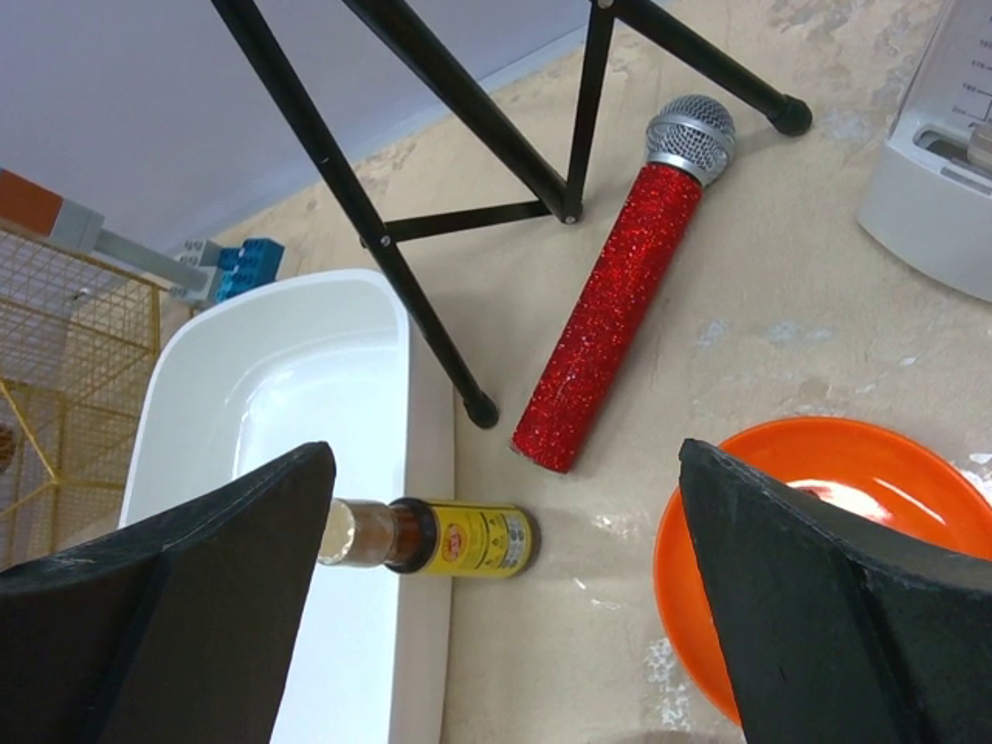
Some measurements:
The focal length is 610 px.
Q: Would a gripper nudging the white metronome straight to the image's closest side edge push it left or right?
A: right
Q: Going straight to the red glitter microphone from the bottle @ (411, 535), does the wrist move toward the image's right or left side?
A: right
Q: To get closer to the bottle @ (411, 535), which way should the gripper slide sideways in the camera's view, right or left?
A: left
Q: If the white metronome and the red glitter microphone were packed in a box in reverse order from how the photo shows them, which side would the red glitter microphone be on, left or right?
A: right
